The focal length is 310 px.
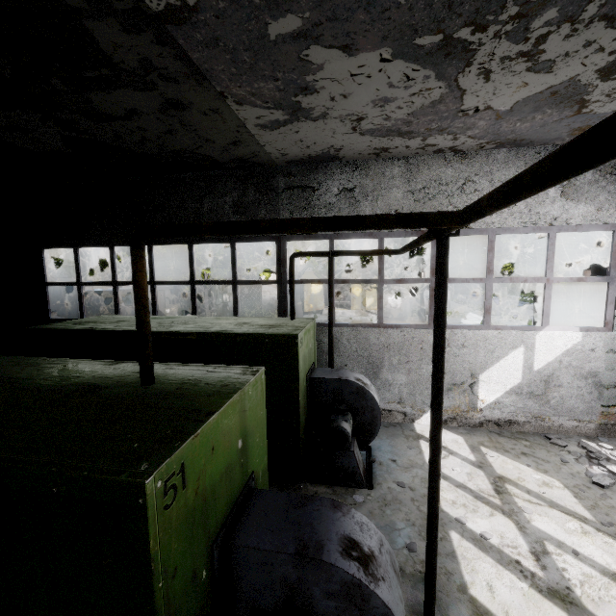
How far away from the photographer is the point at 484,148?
7.19 meters

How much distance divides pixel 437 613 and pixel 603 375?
6941 mm

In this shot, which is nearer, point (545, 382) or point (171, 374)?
point (171, 374)

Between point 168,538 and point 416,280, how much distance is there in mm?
7363

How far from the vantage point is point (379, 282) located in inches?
318

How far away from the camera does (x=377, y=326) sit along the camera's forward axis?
8219 millimetres

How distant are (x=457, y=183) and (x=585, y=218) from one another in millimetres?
2933

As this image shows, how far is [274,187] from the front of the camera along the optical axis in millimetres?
8234

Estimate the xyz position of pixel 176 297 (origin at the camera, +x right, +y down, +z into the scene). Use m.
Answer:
(-8.01, -0.62, 18.78)

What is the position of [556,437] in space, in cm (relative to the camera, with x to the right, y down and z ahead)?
(599, 311, 741)

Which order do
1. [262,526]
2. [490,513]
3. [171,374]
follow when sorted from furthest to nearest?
[490,513] → [171,374] → [262,526]

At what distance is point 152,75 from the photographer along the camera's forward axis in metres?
4.38

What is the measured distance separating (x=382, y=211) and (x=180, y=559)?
25.0 feet

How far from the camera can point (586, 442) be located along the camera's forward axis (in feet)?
24.0

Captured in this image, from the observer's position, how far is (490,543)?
465 cm

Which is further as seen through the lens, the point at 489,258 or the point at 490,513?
the point at 489,258

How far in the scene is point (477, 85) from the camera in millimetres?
4711

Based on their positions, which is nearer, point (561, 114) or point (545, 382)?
point (561, 114)

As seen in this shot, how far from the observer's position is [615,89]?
4.86 meters

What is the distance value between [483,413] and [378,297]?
13.2 feet

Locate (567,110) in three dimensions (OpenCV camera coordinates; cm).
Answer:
(463, -353, 549)

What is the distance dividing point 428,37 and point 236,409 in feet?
15.7

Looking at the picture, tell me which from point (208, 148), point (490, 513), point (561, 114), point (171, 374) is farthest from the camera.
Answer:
point (208, 148)
